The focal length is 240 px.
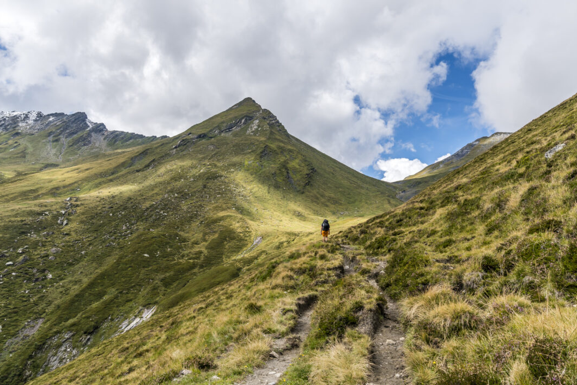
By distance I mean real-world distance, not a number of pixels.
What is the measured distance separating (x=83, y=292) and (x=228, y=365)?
272 ft

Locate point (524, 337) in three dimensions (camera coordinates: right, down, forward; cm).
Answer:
(485, 296, 484)

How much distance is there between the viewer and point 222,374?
9.75 metres

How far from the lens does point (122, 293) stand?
67288mm

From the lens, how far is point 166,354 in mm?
15162

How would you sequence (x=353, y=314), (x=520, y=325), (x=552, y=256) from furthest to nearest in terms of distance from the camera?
1. (x=353, y=314)
2. (x=552, y=256)
3. (x=520, y=325)

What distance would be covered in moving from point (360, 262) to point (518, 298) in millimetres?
12731

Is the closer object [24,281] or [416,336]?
[416,336]

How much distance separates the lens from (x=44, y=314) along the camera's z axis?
66.6 meters

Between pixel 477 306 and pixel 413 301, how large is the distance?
8.23 feet

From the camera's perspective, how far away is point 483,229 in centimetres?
1391

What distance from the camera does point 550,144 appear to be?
18278 millimetres

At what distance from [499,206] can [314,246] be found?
57.7 ft

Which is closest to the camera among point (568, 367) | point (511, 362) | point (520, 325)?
point (568, 367)

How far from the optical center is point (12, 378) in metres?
51.8

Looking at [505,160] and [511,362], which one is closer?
[511,362]

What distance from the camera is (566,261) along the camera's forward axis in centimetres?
725

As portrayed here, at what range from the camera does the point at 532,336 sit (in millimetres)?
4602

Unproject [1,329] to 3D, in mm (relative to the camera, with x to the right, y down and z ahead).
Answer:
(-70516, 33692, 62405)

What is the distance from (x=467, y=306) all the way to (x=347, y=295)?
5740 mm

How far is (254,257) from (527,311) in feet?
215

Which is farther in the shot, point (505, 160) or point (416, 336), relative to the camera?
point (505, 160)

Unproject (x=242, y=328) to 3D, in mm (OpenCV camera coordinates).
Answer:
(-2533, 7565, 13644)
